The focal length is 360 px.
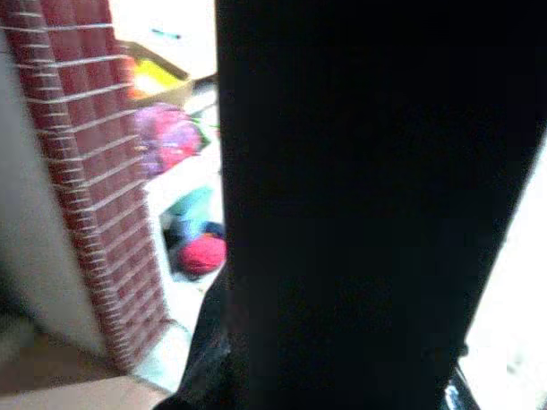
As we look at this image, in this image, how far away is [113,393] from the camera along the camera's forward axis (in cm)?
85.3

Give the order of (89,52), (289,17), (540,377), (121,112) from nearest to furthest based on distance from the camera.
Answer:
(289,17), (89,52), (121,112), (540,377)

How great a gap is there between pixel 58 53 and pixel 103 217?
29.6 centimetres

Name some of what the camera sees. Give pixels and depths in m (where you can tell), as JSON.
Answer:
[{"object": "wide black handle", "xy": [375, 204], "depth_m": 0.050}, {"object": "red ball", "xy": [201, 253]}]

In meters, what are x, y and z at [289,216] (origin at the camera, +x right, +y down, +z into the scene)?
(0.002, 0.002, 0.052)

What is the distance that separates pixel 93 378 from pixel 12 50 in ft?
2.417

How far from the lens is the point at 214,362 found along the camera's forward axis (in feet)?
0.233

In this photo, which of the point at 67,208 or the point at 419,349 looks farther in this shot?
the point at 67,208

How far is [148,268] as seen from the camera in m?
0.871

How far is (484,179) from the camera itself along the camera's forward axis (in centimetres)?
4.8

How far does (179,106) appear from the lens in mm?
1136

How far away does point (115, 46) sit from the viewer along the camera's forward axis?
638mm

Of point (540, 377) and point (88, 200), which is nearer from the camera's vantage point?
point (88, 200)

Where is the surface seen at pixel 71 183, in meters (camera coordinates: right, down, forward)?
(-0.346, -0.038, 0.620)

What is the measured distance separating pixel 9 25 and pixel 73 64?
0.087 m

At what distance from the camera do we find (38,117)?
577 mm

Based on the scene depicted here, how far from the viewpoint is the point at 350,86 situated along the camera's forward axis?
0.046 m

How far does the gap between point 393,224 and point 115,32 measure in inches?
28.25
